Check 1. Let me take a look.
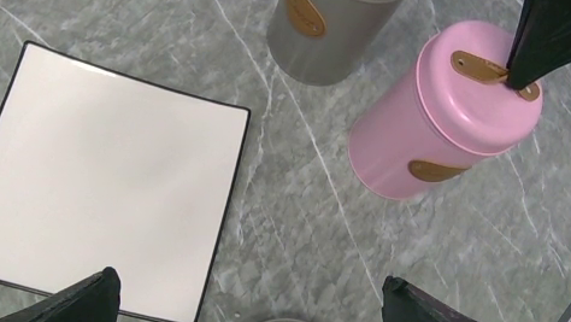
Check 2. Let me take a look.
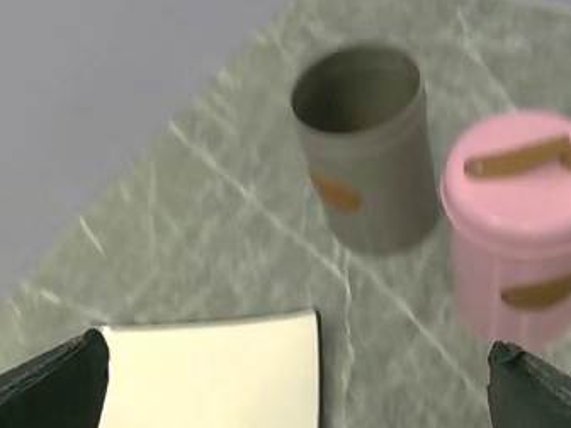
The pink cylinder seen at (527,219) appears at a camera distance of 40.4cm.
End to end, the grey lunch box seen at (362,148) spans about 18.0cm.
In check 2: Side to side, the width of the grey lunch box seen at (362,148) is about 10.0cm.
